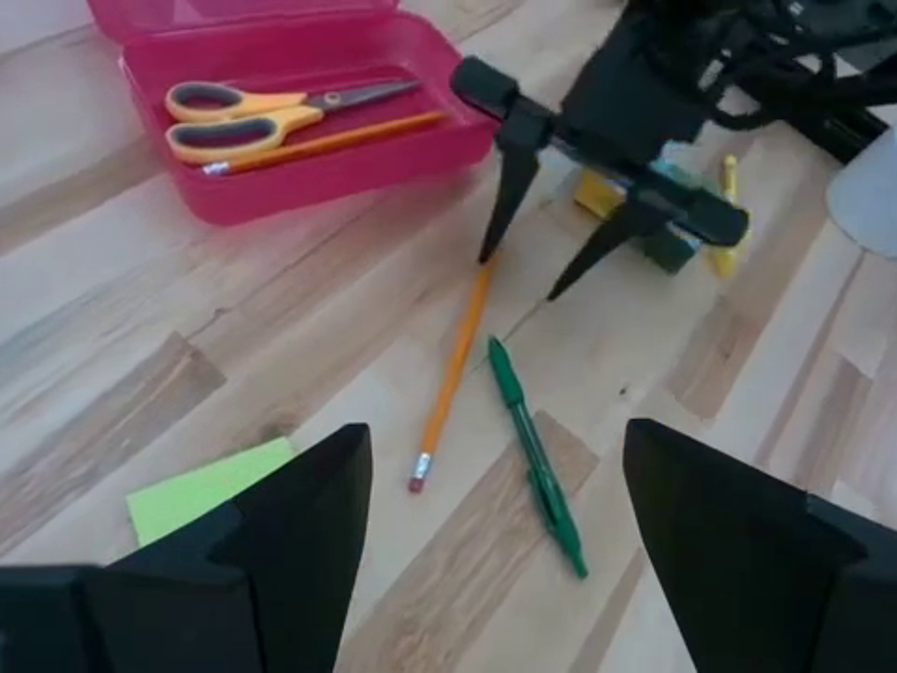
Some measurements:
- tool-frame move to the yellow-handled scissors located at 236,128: 5.6 inches to the left, then 2.1 inches up, then 12.3 inches forward
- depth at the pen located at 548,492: 13.0 inches
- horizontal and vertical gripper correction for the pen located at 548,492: 1.9 inches to the right, then 5.3 inches down
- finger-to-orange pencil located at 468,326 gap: 10.4 inches
